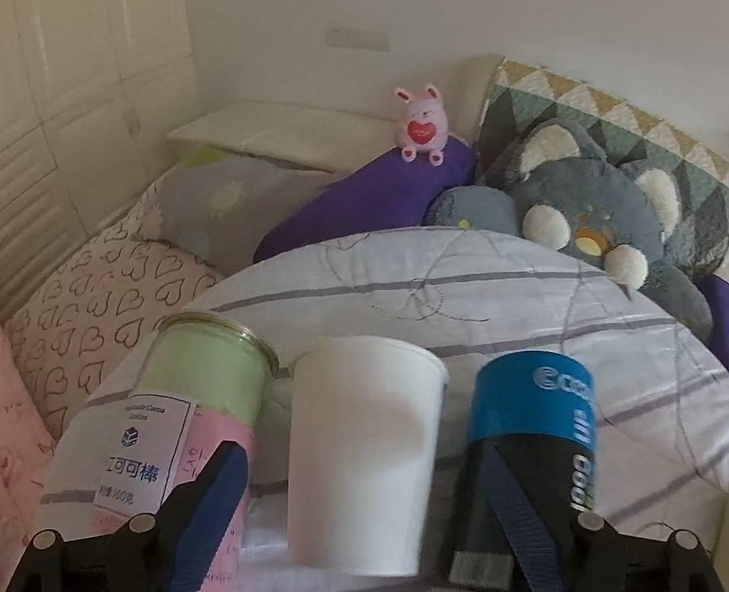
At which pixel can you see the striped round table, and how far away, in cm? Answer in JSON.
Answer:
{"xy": [492, 299], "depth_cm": 25.5}

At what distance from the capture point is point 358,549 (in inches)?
4.08

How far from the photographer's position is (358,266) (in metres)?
0.274

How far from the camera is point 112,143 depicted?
1298mm

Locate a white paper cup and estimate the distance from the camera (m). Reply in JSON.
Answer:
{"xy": [365, 457], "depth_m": 0.122}

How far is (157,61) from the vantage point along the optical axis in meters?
1.274

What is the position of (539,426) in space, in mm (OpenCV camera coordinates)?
(69, 49, 129)

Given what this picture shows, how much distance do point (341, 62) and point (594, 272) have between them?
1.197 metres

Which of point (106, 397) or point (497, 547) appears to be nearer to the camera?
point (497, 547)

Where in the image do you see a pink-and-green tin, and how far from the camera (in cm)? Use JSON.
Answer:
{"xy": [177, 439], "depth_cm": 11.9}

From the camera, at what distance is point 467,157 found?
78.4 cm

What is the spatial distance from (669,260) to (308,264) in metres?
0.736

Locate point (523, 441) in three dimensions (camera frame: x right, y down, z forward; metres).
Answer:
(0.062, 0.054, 0.127)

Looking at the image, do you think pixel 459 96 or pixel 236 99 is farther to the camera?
pixel 236 99

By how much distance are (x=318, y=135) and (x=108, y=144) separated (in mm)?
1013

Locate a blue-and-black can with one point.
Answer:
(529,457)

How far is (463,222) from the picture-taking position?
68.0cm

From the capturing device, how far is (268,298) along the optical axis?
0.822 feet

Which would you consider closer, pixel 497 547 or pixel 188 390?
pixel 497 547

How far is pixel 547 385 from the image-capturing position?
0.464 ft

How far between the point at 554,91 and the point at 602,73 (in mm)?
195
